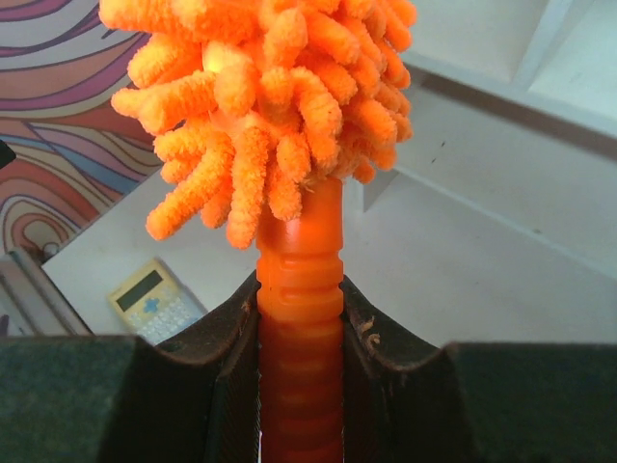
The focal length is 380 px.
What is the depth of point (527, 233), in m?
0.33
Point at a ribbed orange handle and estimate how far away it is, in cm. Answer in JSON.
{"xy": [299, 264], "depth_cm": 10.2}
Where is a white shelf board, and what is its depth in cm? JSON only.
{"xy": [579, 76], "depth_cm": 24.1}
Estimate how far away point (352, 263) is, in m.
0.47
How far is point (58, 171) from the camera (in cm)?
55.0
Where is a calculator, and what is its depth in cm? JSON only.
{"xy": [157, 308], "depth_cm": 45.7}
